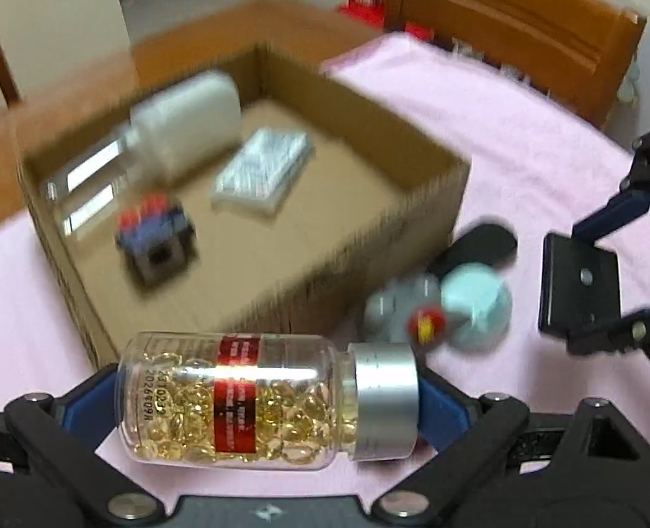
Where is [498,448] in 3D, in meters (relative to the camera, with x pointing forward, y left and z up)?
(0.077, -0.033, -0.034)

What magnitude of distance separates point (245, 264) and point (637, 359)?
300 millimetres

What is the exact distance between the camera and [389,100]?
1.501 feet

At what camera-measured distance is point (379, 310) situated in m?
0.233

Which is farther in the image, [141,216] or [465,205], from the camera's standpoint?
[465,205]

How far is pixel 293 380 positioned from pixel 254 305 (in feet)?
0.318

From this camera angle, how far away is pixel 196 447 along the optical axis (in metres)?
0.117

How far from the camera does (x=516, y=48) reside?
550 mm

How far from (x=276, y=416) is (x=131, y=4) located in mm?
3450

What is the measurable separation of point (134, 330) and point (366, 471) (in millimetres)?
168

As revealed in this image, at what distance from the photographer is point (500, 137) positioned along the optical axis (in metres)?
0.421

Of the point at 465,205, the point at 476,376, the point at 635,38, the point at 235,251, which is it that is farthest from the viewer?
the point at 635,38

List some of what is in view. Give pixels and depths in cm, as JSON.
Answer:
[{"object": "small dark cube toy", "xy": [156, 247], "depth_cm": 28.1}, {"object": "white jar", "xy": [190, 126], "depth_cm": 34.6}, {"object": "flat wrapped packet", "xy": [265, 170], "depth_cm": 35.0}, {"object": "open cardboard box", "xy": [355, 247], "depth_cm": 24.3}]

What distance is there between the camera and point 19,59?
1549mm

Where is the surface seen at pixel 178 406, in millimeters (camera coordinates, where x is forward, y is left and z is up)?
(118, 39, -39)

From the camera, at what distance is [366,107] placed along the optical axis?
0.341 meters

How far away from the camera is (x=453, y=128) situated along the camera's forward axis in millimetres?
427

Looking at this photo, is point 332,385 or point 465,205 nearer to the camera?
point 332,385
